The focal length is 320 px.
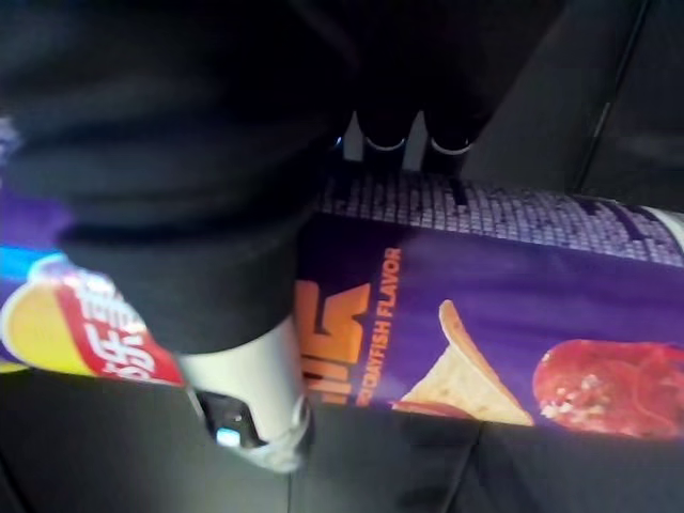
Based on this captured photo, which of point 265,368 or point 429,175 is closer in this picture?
point 265,368

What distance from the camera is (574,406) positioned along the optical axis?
85mm

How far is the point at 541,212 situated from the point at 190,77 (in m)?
0.092

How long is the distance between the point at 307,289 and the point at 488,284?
4.5cm

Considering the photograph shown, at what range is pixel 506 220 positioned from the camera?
3.41 inches

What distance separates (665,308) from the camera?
0.262ft

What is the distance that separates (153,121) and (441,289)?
6.7 centimetres

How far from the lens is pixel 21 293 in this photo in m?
0.074

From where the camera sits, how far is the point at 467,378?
84 millimetres

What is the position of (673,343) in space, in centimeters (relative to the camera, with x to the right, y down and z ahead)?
(8.7, 1.9, 8.1)

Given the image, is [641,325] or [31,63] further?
[641,325]

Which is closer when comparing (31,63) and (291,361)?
(31,63)

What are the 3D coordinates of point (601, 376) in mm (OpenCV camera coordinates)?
(69, 28, 83)

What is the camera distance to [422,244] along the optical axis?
7.9 centimetres

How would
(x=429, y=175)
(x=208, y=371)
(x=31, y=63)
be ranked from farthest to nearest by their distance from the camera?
(x=429, y=175) → (x=208, y=371) → (x=31, y=63)

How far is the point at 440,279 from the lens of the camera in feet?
0.259

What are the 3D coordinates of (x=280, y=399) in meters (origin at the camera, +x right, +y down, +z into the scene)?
(-0.012, 0.029, 0.071)

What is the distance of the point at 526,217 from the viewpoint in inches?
3.48

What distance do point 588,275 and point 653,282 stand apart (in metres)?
0.017

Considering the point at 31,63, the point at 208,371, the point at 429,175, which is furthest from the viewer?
the point at 429,175

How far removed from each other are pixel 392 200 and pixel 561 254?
0.147 ft

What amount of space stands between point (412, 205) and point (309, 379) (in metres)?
0.053

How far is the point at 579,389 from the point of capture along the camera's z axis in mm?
84
